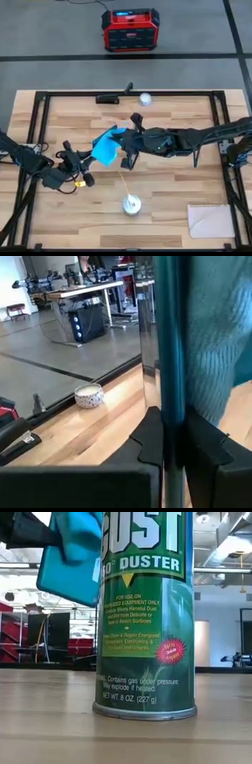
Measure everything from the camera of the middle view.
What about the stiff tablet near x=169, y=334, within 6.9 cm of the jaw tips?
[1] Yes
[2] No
[1]
